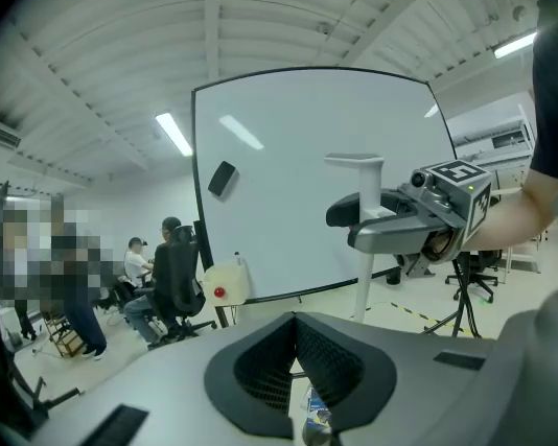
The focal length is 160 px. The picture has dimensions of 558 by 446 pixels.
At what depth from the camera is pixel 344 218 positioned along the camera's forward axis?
0.572 ft

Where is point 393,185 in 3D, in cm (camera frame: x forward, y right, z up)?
(50.5, 43.2, 14.8)

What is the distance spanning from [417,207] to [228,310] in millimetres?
2425

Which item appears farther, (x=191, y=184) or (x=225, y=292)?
(x=191, y=184)

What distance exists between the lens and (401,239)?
115 millimetres

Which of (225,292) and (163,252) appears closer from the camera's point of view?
(225,292)

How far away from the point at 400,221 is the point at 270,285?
0.49 meters

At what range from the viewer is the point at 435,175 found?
134mm

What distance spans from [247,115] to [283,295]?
672 millimetres

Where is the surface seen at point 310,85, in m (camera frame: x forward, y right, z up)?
(0.512, 0.116, 0.557)

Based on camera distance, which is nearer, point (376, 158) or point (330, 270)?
point (376, 158)

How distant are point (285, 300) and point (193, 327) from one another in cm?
121.9

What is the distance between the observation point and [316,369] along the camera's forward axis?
2.78 inches

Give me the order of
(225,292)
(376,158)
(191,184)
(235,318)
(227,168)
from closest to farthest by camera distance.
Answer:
1. (376,158)
2. (225,292)
3. (227,168)
4. (235,318)
5. (191,184)

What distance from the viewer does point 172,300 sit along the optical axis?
1.19 metres

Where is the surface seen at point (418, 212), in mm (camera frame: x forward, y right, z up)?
(127, 143, 12)

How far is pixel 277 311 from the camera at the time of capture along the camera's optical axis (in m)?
1.82

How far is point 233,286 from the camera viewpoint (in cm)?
43.4

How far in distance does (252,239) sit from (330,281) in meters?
0.32

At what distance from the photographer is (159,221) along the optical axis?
2.96 m

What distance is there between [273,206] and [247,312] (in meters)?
1.92

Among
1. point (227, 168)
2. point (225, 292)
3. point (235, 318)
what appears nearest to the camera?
point (225, 292)

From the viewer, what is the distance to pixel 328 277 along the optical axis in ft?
1.72
